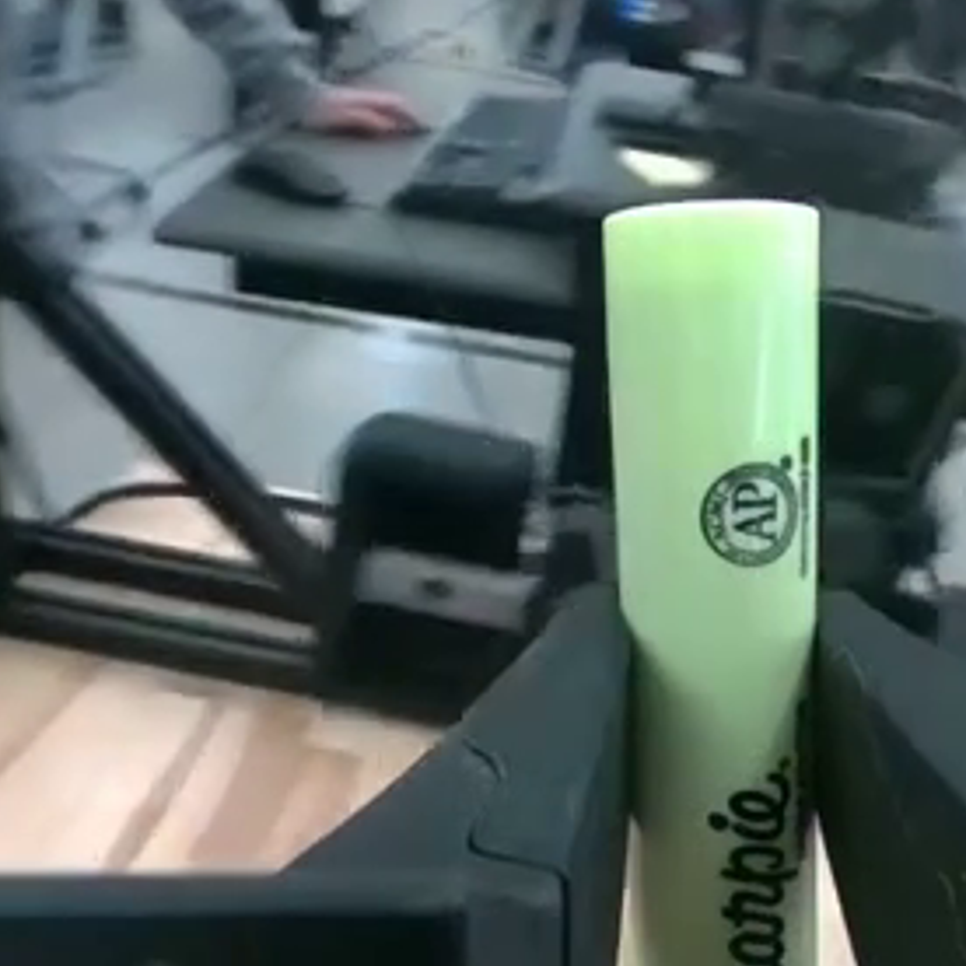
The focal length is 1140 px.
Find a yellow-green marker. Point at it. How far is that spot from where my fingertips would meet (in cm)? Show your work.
Where the fingertips would meet: pixel (716, 626), depth ≈ 10.9 cm
Yellow-green marker: pixel (708, 257), depth ≈ 8.8 cm
Forward = object depth - fingertip depth = 8.8 - 10.9 = -2.1 cm
Right of the fingertips ≈ -0.3 cm
Down from the fingertips ≈ -3.2 cm
Total distance = sqrt(forward^2 + right^2 + down^2) = sqrt((-2.1)^2 + (-0.3)^2 + (-3.2)^2) = 3.8 cm
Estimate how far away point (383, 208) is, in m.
1.040
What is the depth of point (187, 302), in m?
2.980
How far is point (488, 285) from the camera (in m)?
0.943
